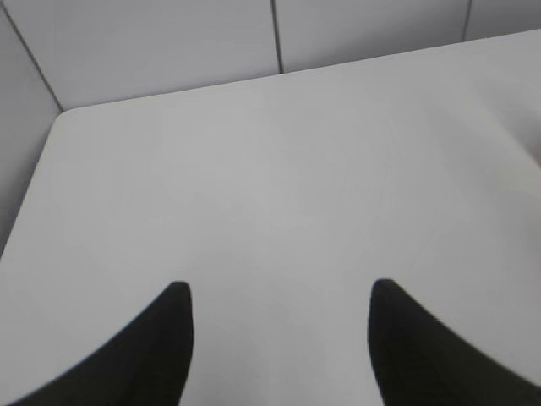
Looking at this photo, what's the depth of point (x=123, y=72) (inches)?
26.8 inches

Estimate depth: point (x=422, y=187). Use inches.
19.2 inches

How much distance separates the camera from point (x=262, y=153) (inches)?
22.1 inches

